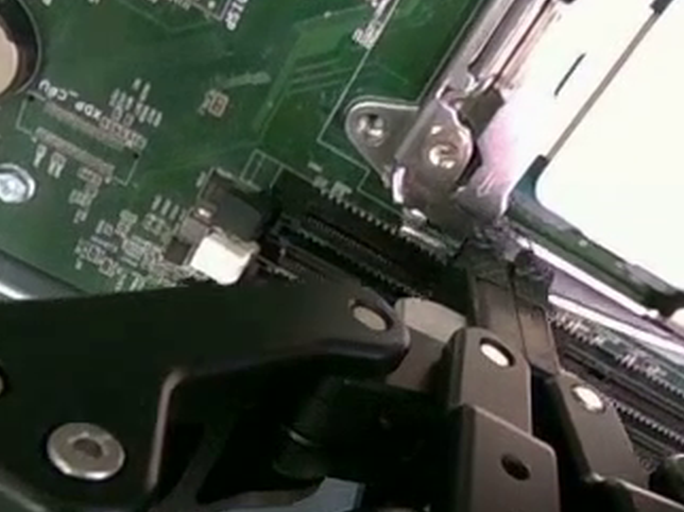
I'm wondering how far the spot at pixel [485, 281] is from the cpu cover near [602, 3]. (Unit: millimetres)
47
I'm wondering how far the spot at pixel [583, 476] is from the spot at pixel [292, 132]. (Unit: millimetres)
84
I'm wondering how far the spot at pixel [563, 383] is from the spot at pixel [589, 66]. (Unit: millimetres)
52
